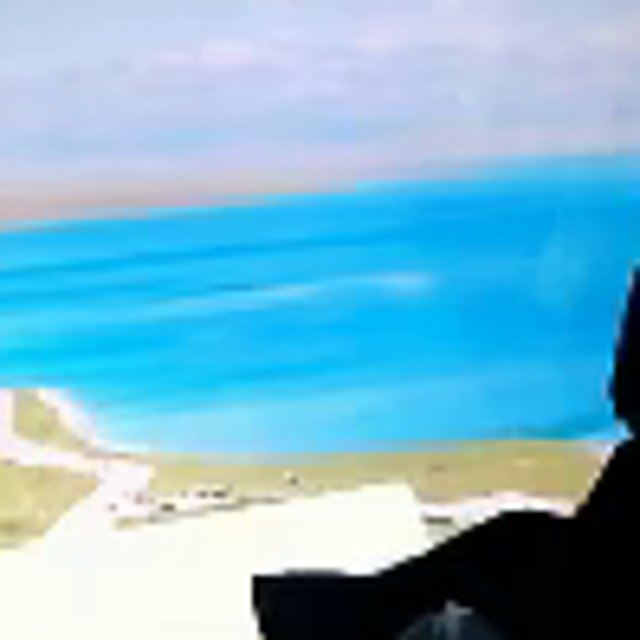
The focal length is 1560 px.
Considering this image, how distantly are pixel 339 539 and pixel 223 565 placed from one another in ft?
0.184

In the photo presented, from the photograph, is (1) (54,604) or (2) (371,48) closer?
(1) (54,604)

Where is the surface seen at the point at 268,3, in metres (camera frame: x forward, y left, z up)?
(0.860, 0.027, 0.171)

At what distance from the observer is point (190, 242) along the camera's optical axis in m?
0.758

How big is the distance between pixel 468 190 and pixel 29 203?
0.764ft

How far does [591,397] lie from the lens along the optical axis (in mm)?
777

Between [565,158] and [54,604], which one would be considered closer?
[54,604]

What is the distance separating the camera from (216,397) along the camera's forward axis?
2.339 ft

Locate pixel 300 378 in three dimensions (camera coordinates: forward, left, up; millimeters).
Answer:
(734, 9, -28)

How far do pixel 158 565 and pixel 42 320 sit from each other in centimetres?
13.2

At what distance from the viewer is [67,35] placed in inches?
31.68

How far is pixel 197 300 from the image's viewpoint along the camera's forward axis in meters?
0.740

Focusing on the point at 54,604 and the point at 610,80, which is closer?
the point at 54,604

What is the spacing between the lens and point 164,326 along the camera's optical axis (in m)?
0.726

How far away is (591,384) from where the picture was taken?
2.566ft

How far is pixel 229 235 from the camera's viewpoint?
766mm

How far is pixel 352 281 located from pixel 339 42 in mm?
158

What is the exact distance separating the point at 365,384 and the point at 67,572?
0.587 feet

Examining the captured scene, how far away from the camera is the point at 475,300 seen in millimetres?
791

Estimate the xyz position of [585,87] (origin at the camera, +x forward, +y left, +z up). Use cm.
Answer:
(90.0, -15.3, 13.4)

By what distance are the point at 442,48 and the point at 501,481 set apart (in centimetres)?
27.4
